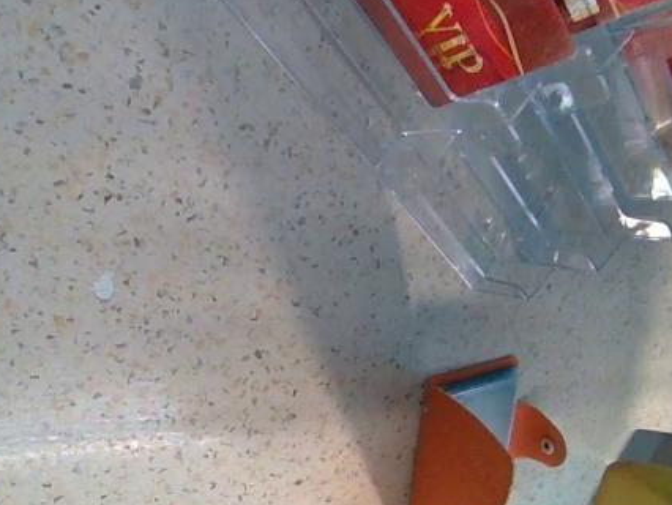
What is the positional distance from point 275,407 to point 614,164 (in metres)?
0.178

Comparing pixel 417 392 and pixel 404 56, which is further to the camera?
pixel 417 392

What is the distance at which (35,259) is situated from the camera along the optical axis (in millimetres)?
194

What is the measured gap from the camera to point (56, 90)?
0.186 meters

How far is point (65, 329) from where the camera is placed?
20.4 centimetres

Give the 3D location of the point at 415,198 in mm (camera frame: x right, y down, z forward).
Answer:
(36, -25, 284)

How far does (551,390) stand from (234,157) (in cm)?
26.7

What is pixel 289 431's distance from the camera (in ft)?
0.903

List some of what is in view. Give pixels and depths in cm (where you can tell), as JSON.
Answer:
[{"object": "card holder", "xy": [466, 445], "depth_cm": 29.6}, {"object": "clear tray", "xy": [470, 190]}]

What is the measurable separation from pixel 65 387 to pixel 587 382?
0.334 meters

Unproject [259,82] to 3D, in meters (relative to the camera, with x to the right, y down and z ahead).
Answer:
(-0.029, -0.062, 0.226)

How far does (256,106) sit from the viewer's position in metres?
0.228

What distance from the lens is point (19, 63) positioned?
0.178m

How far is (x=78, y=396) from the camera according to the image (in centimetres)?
21.3

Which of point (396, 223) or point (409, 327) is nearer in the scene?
point (396, 223)

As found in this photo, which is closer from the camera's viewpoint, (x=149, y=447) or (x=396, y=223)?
(x=149, y=447)

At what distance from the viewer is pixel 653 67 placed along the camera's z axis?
23.3cm

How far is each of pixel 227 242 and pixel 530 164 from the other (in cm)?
13.2
